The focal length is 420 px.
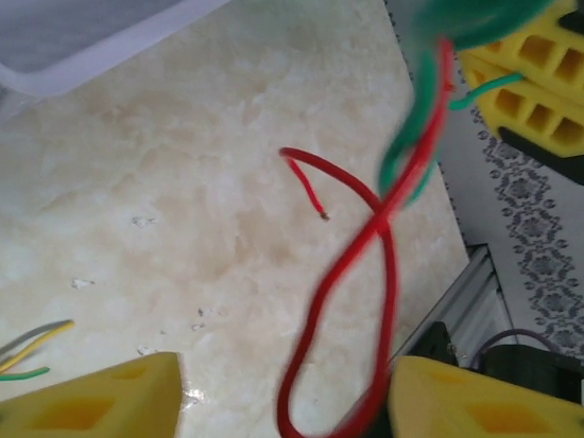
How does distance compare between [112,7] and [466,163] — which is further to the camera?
[466,163]

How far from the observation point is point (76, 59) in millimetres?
163

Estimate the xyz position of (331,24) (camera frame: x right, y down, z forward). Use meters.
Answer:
(0.043, -0.210, 0.453)

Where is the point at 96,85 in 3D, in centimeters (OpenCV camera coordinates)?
(-12.0, -8.2, 25.3)

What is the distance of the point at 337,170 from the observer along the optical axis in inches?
15.59

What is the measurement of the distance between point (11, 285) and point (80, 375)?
0.059 meters

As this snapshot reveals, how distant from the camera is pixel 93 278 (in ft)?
0.759

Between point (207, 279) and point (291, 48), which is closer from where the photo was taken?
point (207, 279)

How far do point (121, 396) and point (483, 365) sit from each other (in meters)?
0.365

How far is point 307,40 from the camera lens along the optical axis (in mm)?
416

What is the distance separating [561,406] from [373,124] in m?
0.432

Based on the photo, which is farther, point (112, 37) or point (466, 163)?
point (466, 163)

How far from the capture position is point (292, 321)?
33.3cm

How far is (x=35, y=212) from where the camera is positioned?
0.711ft

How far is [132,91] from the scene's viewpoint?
0.885 ft

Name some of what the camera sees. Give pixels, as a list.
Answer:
- looped red cable [380, 220]
- green cable [411, 124]

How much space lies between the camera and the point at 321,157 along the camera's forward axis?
15.62 inches

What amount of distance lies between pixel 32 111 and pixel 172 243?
0.356ft
